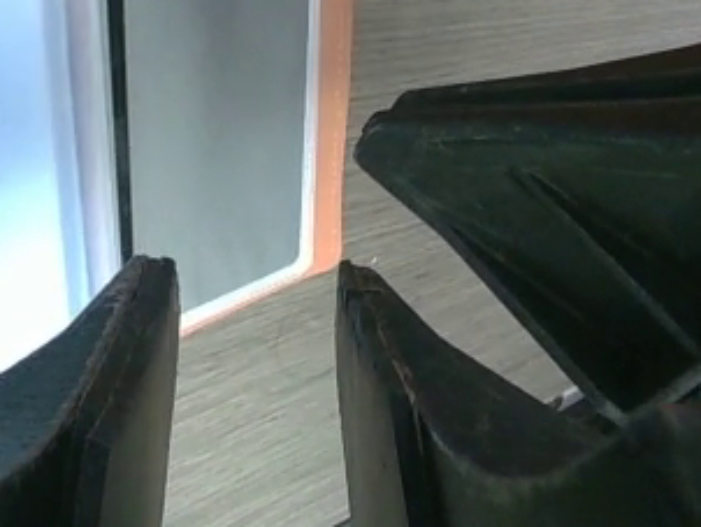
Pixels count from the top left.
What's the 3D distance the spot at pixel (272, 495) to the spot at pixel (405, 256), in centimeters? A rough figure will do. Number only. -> 9
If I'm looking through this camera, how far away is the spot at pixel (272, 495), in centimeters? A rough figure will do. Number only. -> 30
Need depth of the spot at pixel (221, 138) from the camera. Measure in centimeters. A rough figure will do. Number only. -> 21
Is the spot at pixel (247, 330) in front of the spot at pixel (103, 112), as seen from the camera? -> no
